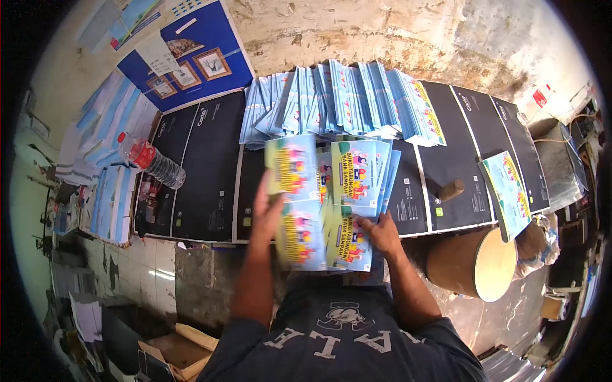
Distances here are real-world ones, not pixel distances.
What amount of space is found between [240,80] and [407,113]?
0.656 metres

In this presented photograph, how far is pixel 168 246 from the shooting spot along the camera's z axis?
1.374 meters

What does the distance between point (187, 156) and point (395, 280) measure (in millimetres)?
807

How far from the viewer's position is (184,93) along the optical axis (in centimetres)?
68.5

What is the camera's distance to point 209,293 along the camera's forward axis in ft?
4.069

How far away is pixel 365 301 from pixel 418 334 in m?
0.159

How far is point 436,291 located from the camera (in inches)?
40.42

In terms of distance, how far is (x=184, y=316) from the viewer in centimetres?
122.4

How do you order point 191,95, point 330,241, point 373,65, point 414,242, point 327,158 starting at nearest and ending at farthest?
point 330,241, point 327,158, point 373,65, point 191,95, point 414,242

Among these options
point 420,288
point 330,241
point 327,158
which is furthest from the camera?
point 327,158

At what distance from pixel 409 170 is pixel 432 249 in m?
0.838

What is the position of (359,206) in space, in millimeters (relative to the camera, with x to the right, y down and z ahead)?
(116, 32, 455)

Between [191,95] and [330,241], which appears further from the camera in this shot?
[191,95]

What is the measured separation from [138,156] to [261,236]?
44.4 cm

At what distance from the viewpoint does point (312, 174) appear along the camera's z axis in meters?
0.430

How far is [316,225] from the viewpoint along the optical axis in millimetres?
410

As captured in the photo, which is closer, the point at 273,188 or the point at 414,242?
the point at 273,188

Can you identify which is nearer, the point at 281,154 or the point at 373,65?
the point at 281,154

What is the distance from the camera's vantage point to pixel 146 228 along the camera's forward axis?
581mm

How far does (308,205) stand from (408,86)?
0.559 m

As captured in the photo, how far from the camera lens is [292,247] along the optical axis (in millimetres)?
413

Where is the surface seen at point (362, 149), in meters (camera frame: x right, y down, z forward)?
(0.117, -0.098, 0.430)

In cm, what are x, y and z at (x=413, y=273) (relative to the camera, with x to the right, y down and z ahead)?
(21.7, 17.1, 35.2)
